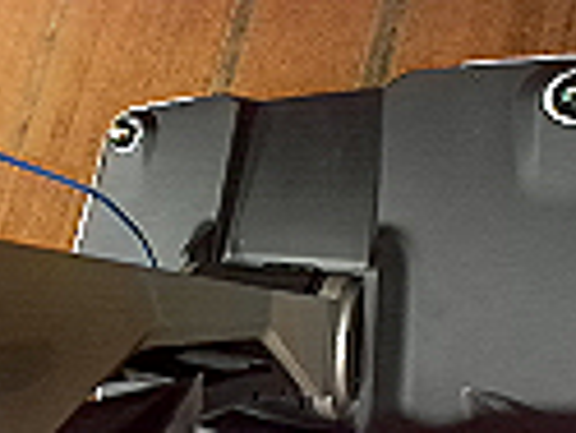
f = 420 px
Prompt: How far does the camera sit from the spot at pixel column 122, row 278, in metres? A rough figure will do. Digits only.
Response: 0.16

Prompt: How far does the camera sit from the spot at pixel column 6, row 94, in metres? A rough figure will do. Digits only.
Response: 1.16

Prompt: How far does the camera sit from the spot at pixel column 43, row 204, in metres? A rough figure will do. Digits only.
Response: 1.02

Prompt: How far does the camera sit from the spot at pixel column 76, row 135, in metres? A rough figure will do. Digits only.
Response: 1.02

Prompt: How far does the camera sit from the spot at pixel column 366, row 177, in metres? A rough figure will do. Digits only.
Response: 0.47

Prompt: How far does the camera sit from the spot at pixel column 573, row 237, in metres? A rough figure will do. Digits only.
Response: 0.37

